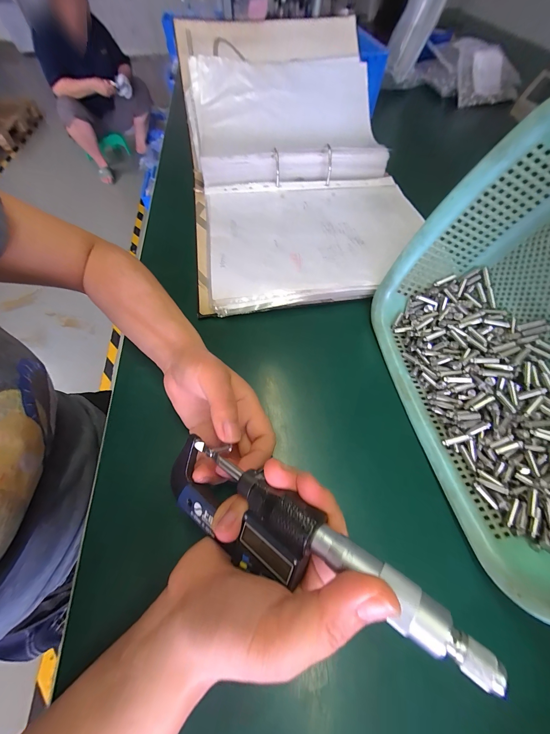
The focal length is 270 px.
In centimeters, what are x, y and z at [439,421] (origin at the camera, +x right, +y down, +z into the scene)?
(15.3, 5.1, 25.3)

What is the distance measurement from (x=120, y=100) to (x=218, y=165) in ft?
4.651

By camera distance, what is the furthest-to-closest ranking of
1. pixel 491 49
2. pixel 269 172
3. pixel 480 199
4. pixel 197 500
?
pixel 491 49 → pixel 269 172 → pixel 480 199 → pixel 197 500

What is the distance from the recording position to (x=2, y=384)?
7.44 inches

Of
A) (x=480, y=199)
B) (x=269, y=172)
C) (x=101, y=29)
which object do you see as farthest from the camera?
(x=101, y=29)

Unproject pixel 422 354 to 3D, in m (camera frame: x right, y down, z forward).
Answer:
(0.153, -0.013, 0.280)

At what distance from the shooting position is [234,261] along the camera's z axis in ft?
1.106

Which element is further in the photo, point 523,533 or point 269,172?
point 269,172

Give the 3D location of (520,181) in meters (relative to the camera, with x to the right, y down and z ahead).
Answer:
(0.196, -0.148, 0.216)

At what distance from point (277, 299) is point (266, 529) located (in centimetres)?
23.7

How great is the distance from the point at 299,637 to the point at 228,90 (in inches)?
26.00

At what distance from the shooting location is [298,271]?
0.335m

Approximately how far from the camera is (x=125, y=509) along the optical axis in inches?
9.34

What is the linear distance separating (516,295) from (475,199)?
0.323ft

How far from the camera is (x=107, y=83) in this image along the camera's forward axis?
118.1 centimetres

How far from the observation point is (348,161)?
42.7 cm

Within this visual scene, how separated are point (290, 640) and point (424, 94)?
3.360 feet

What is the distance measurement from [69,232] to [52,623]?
1.326 feet

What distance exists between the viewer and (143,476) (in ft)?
0.825

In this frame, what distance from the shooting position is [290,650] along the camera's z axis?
105 millimetres

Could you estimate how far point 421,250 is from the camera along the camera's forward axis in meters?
0.267

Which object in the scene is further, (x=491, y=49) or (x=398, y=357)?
(x=491, y=49)

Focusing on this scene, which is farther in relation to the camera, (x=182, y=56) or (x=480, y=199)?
(x=182, y=56)
